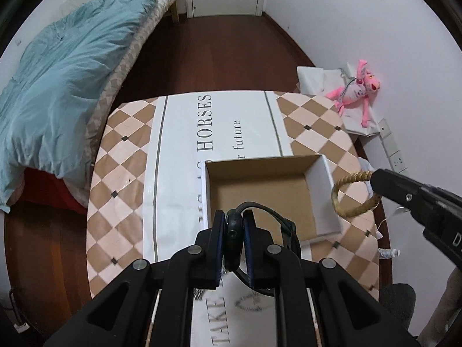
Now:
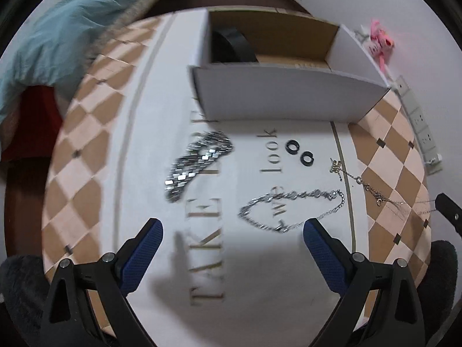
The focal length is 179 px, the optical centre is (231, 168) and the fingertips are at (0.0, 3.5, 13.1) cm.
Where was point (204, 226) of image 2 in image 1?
[216, 311]
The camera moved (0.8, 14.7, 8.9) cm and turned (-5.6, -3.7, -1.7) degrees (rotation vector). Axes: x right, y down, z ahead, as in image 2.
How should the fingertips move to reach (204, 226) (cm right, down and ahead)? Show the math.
Same point in image 1: (216, 311)
Lens distortion: too large to triangulate
Estimated depth ≈ 14.0 cm
Right of the camera ≈ -2.2 cm
Down from the camera ≈ 4.8 cm
From the fingertips = (right, down, depth) − fingertips = (-2.2, 4.8, 14.0) − (0.0, 3.5, 13.1) = (-2.2, 1.3, 0.9) cm
Between the fingers? maybe
